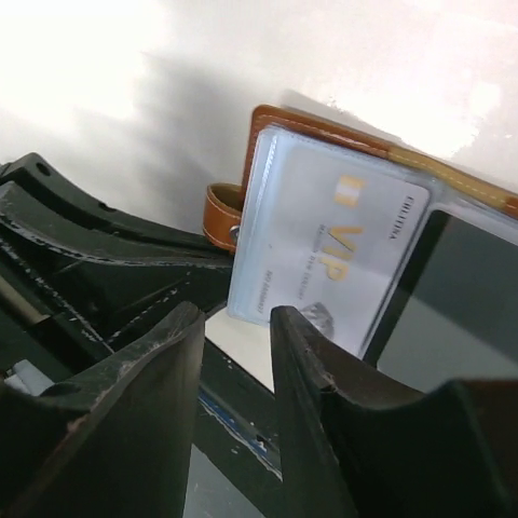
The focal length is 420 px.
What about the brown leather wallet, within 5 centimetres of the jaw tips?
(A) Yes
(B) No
B
